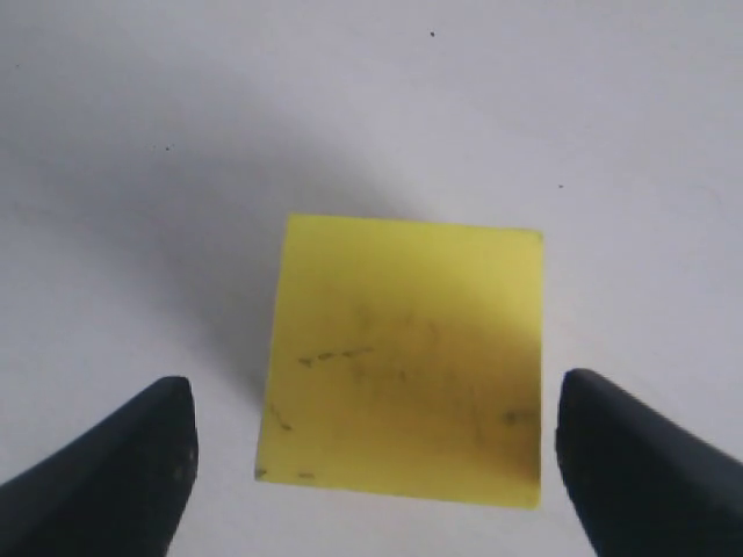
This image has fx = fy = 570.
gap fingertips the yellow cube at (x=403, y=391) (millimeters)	8
